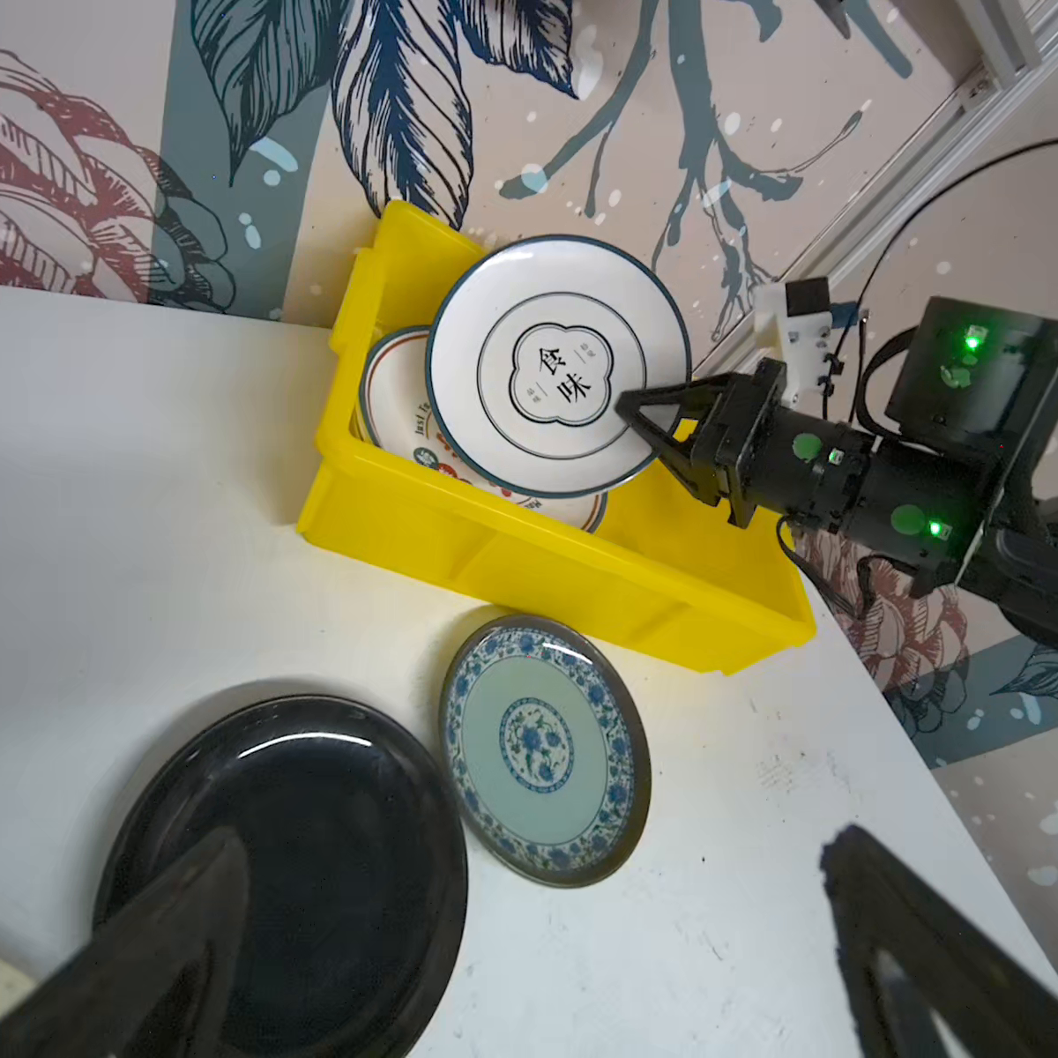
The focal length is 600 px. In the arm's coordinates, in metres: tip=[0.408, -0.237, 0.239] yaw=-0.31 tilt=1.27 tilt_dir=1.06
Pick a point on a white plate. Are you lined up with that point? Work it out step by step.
White plate: pixel (558, 362)
Going straight down, the gripper lands at: (227, 1012)
Error right in the image ≈ 0.090 m
Error up in the image ≈ 0.329 m
Image right, in the arm's axes = (cos(yaw), sin(yaw)) = (cos(-0.31), sin(-0.31)) = (0.952, -0.305)
Image up, in the arm's axes = (-sin(yaw), cos(yaw)) = (0.305, 0.952)
Move = error right * image right + error up * image up = 0.090 * (0.952, -0.305) + 0.329 * (0.305, 0.952) = (0.186, 0.286) m
New position = tip + move = (0.408, -0.237) + (0.186, 0.286) = (0.594, 0.049) m
Distance to move = sqrt(0.186^2 + 0.286^2) = 0.341 m
Lined up (within 0.02 m)? 0.341 >= 0.02, so no
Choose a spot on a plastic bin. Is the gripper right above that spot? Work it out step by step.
Plastic bin: pixel (517, 568)
Going straight down, the gripper lands at: (227, 1012)
Error right in the image ≈ 0.094 m
Error up in the image ≈ 0.202 m
Image right, in the arm's axes = (cos(yaw), sin(yaw)) = (cos(-0.31), sin(-0.31)) = (0.952, -0.305)
Image up, in the arm's axes = (-sin(yaw), cos(yaw)) = (0.305, 0.952)
Move = error right * image right + error up * image up = 0.094 * (0.952, -0.305) + 0.202 * (0.305, 0.952) = (0.151, 0.164) m
New position = tip + move = (0.408, -0.237) + (0.151, 0.164) = (0.559, -0.073) m
Distance to move = sqrt(0.151^2 + 0.164^2) = 0.223 m
Lined up (within 0.02 m)? 0.223 >= 0.02, so no
